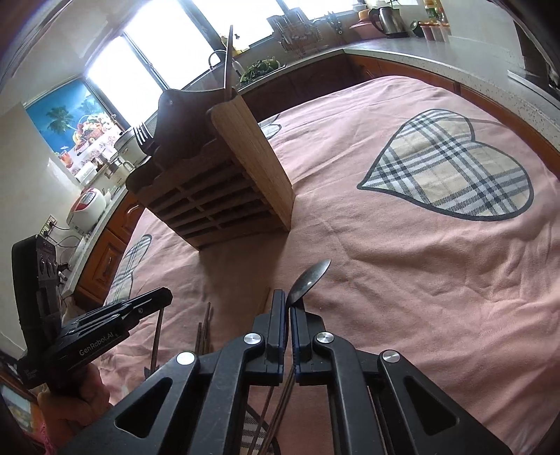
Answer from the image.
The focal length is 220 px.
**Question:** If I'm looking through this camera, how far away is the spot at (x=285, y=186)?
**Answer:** 225 mm

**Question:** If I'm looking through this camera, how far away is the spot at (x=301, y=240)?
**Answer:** 201 mm

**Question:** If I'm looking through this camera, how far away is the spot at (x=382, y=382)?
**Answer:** 58 mm

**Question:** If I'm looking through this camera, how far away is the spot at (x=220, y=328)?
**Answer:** 181 mm

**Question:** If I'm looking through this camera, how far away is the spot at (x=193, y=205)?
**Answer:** 203 mm

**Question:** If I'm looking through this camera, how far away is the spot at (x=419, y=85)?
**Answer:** 277 mm

